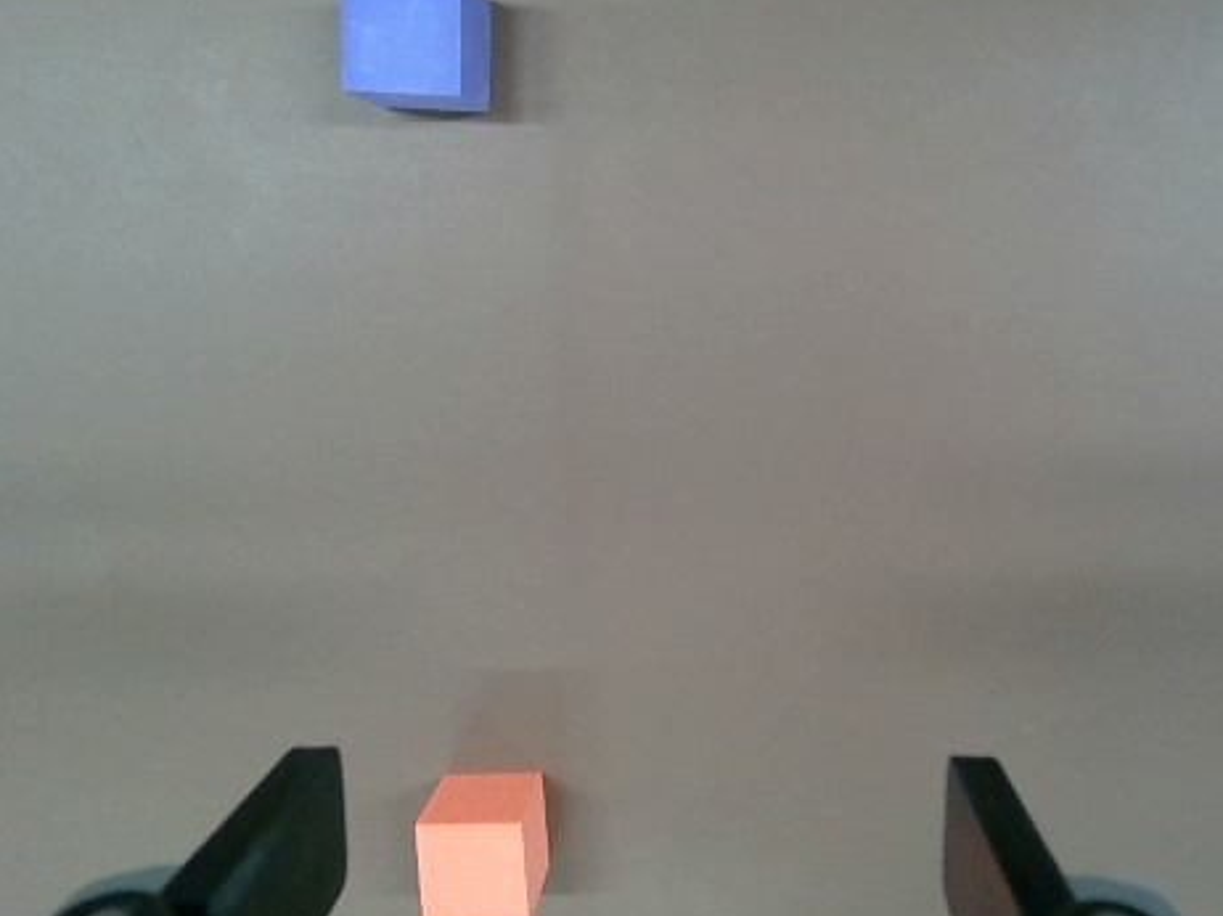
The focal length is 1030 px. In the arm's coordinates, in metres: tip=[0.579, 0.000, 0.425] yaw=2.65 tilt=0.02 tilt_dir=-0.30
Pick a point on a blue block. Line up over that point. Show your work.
Blue block: at (416, 25)
Where the gripper would land: (712, 416)
Gap right in the image ≈ -0.141 m
Gap up in the image ≈ 0.204 m
Image right, in the arm's axes = (cos(yaw), sin(yaw)) = (cos(2.65), sin(2.65)) = (-0.882, 0.472)
Image up, in the arm's axes = (-sin(yaw), cos(yaw)) = (-0.472, -0.882)
Move = gap right * image right + gap up * image up = -0.141 * (-0.882, 0.472) + 0.204 * (-0.472, -0.882) = (0.028, -0.246) m
Target = tip + move = (0.579, 0.000) + (0.028, -0.246) = (0.607, -0.246) m
Length of the move = sqrt(0.028^2 + (-0.246)^2) = 0.248 m
Already lined up (within 0.02 m)? 0.248 >= 0.02, so no
